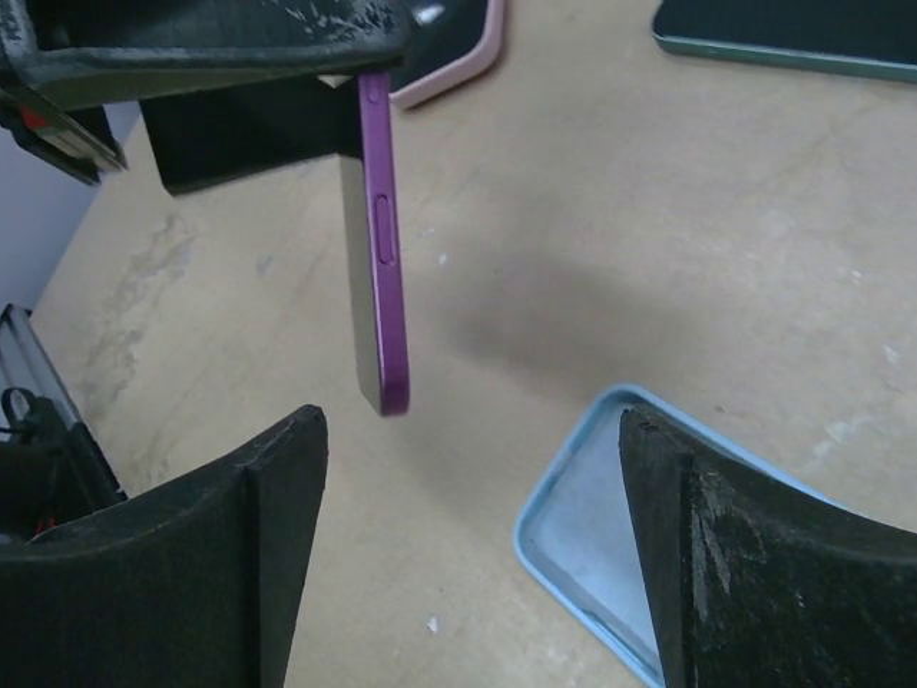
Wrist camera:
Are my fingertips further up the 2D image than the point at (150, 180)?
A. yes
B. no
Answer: B. no
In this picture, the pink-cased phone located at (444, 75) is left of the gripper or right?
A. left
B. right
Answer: A. left
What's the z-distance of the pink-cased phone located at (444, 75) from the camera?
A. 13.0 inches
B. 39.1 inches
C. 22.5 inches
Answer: A. 13.0 inches
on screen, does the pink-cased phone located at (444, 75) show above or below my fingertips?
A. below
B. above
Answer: B. above
